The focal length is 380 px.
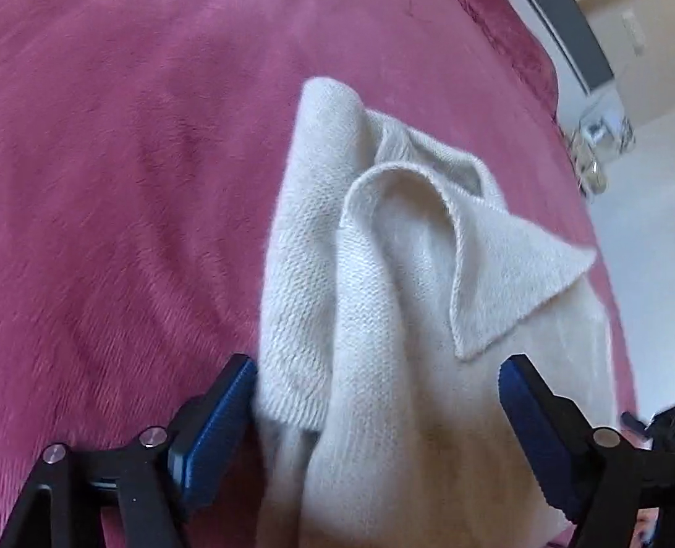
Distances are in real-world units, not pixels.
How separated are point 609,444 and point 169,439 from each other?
10.5 centimetres

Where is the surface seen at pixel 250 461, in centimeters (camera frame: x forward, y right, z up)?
(11.2, -2.9, -6.1)

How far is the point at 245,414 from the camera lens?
107 millimetres

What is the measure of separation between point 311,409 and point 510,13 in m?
1.608

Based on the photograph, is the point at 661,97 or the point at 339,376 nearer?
the point at 339,376

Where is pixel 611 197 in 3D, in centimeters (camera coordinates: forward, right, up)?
(176.9, 156.3, 43.6)

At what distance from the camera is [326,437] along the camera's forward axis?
0.370ft

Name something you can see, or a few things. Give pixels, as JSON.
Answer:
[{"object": "cream knitted garment", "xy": [396, 341]}, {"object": "pink bedspread", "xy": [75, 156]}, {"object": "green light", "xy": [668, 422]}]

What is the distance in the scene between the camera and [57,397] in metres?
0.083

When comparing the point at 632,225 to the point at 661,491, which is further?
the point at 632,225

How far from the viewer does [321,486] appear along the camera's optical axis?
4.25 inches

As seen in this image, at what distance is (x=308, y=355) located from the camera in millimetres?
121

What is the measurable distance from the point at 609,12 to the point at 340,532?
2.218 m

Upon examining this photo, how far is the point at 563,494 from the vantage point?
7.0 centimetres

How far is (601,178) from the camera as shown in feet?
5.806

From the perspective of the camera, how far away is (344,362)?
0.402 ft

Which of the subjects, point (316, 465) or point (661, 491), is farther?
point (316, 465)

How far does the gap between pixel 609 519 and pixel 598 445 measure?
2.5 cm
